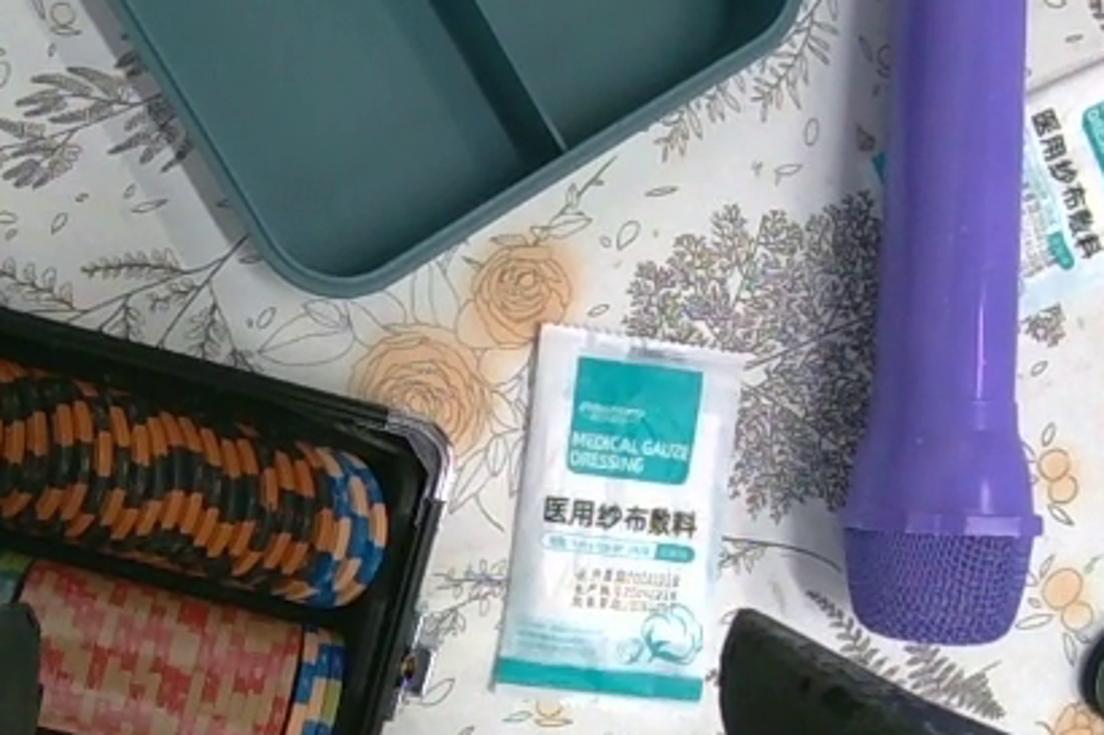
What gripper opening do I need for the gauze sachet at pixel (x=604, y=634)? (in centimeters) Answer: Around 5.7 cm, I'd say.
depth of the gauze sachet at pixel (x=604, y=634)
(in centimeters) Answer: Its depth is about 32.3 cm.
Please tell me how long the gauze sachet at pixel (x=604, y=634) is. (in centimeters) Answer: I'd say 9.8 cm.
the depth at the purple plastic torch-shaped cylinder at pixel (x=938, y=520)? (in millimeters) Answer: 285 mm.
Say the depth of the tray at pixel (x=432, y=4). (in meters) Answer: 0.307 m from the camera.
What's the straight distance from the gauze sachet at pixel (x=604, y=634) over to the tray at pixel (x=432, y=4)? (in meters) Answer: 0.177 m
